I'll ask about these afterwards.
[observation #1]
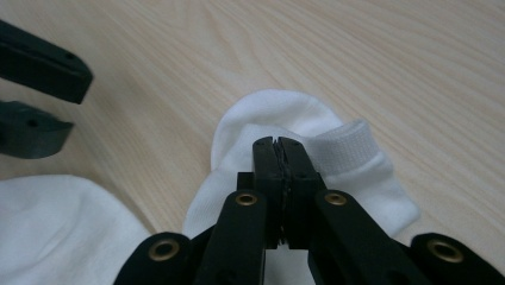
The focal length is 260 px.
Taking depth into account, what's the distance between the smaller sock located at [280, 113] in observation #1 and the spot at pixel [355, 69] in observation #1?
Around 3.3 in
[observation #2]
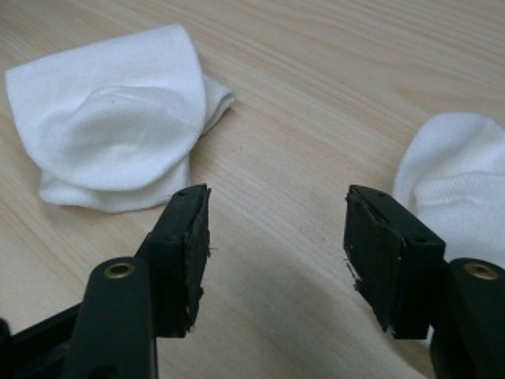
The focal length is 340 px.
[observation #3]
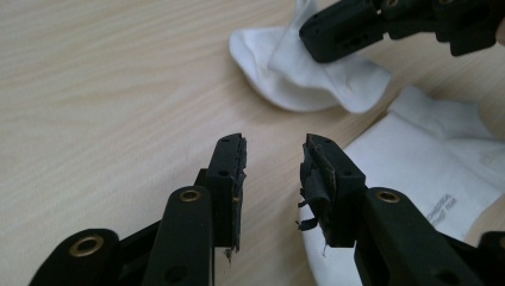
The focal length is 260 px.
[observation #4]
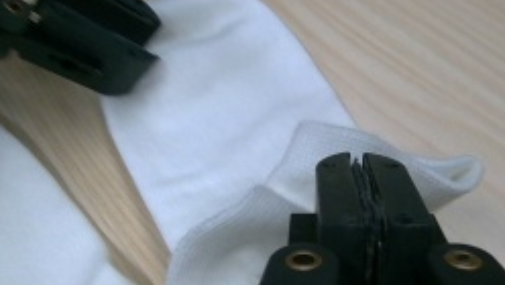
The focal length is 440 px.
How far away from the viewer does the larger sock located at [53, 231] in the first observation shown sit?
Around 5.0 in
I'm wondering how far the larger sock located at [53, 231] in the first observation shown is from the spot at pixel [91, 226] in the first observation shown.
Around 0.8 in
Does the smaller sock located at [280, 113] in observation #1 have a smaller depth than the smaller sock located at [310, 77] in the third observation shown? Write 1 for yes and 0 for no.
1
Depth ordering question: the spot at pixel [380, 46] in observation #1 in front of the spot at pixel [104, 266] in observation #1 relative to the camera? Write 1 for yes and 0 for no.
0
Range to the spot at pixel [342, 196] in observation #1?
Around 2.9 in
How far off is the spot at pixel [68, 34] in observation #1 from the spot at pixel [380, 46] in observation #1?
Around 8.8 in
